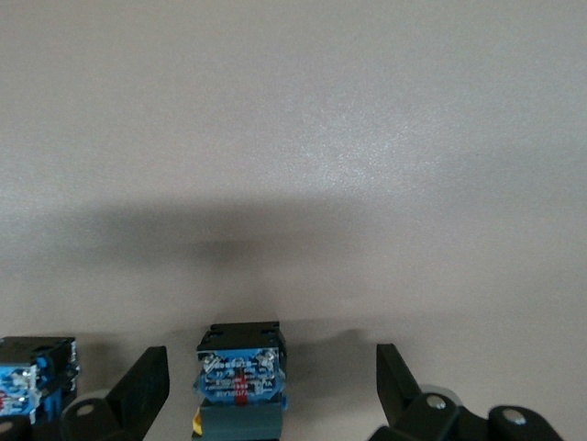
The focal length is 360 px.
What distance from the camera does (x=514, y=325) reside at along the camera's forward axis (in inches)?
6.74

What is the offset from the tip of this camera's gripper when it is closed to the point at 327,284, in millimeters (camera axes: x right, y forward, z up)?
(26, 3, 30)

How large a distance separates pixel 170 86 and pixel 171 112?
11 mm

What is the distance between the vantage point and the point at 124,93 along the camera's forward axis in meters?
0.157

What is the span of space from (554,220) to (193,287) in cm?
17.4

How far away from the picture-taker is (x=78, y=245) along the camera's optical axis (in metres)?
0.162

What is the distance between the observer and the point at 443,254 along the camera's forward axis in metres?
0.167

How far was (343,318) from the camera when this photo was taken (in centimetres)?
16.9

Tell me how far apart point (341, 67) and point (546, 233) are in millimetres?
124

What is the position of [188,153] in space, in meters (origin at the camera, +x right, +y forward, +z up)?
(-0.048, 0.160, 0.031)

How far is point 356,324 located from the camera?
0.555 feet

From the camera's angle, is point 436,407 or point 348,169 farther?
point 348,169

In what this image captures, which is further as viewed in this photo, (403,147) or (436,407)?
(403,147)

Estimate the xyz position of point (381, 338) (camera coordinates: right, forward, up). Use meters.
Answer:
(0.041, 0.170, -0.056)

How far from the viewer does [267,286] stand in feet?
0.547

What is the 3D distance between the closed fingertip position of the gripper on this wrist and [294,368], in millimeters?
17

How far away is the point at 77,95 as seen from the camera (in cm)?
15.6

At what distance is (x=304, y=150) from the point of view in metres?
0.161

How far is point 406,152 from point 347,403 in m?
0.124

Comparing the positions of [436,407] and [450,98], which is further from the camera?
[450,98]

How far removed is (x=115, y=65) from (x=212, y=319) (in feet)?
0.401

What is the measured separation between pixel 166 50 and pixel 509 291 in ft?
0.636

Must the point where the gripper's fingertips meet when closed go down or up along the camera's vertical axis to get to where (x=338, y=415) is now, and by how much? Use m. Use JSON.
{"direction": "down", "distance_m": 0.035}

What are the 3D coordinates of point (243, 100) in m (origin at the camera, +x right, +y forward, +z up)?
(-0.023, 0.158, 0.054)

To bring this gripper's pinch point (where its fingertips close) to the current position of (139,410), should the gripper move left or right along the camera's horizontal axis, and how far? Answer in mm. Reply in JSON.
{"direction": "left", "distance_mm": 43}
